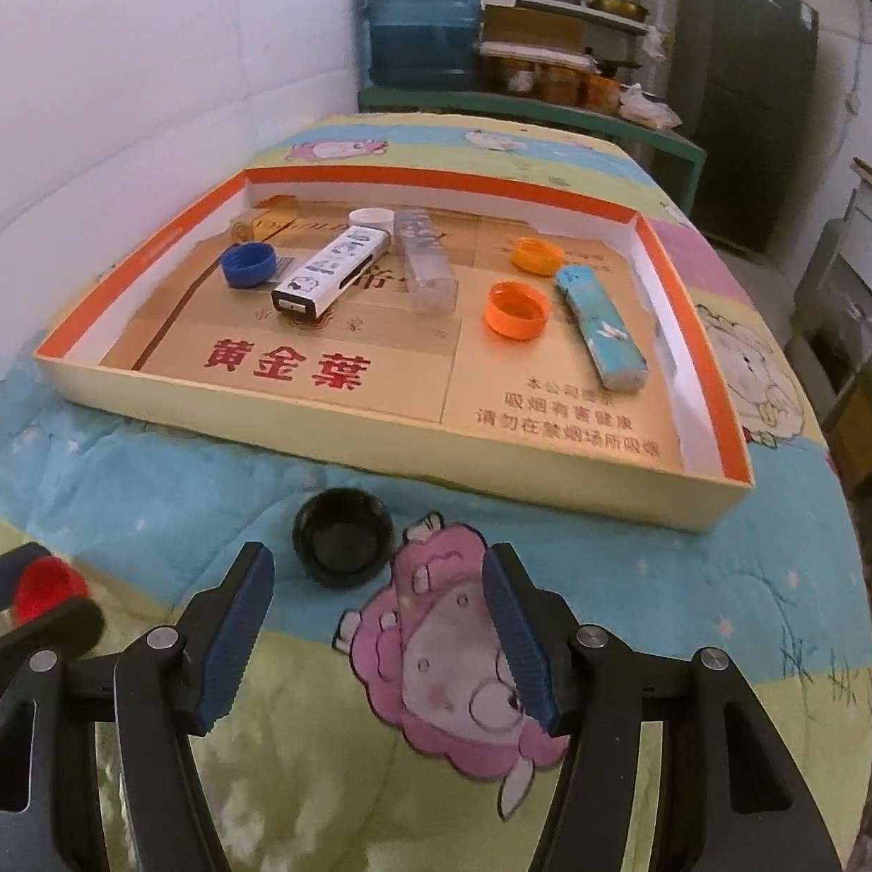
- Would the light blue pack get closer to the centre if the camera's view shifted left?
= no
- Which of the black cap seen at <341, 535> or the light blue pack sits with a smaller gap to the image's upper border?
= the light blue pack
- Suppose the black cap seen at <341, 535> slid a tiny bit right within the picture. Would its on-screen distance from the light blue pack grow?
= no
